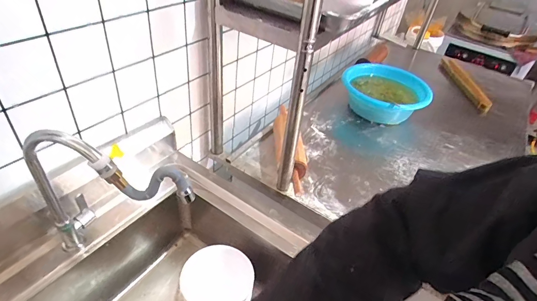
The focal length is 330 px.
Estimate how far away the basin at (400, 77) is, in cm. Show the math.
Edges: (341, 78), (433, 97)
Actual size: about 38.0 cm
Size in the image = sqrt((433 - 341)^2 + (97 - 78)^2) = 94 px
Distance = focal length * actual size / size in the image = 330 * 38.0 / 94 = 133.4 cm
